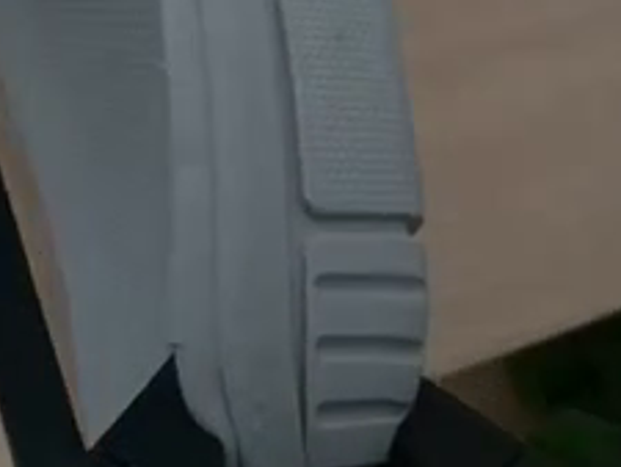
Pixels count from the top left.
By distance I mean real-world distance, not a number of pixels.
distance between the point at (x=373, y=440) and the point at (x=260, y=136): 29 mm
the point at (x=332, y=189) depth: 84 mm
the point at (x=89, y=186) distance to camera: 157 mm
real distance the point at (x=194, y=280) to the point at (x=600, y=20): 146 mm
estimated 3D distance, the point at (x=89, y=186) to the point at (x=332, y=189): 84 mm
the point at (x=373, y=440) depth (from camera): 81 mm
